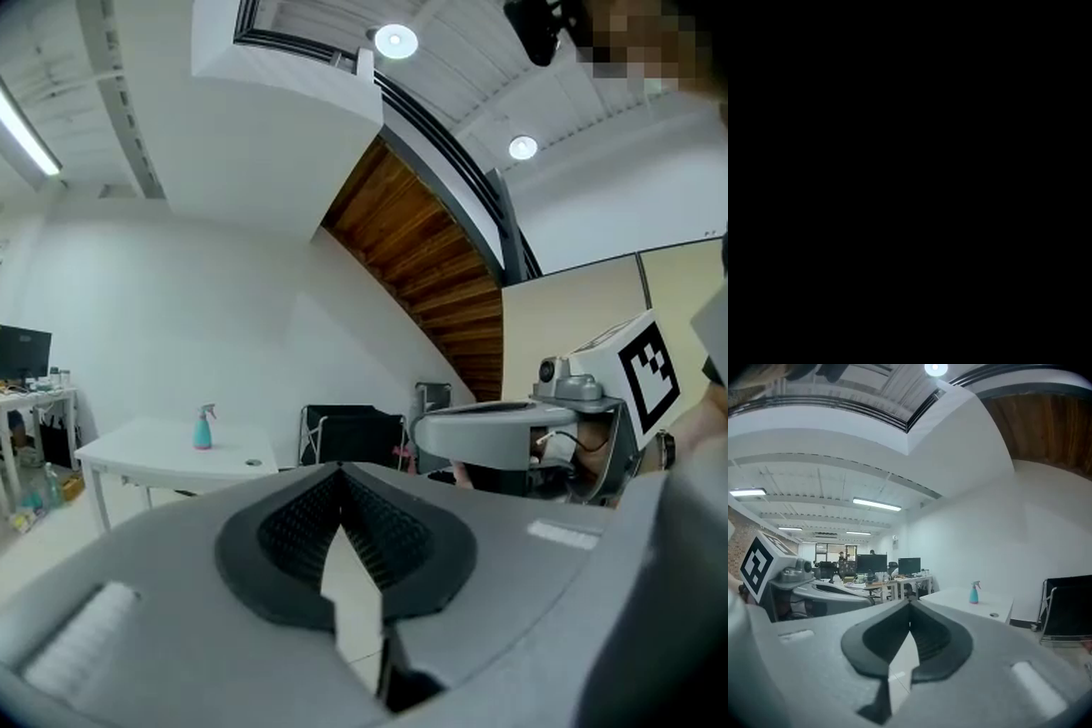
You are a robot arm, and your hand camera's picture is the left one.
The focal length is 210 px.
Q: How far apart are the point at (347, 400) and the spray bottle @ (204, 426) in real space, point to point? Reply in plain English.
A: approx 5.2 ft
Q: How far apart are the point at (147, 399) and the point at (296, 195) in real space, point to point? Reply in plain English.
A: approx 6.9 ft
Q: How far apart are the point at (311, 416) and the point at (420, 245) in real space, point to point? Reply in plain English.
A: approx 6.1 ft
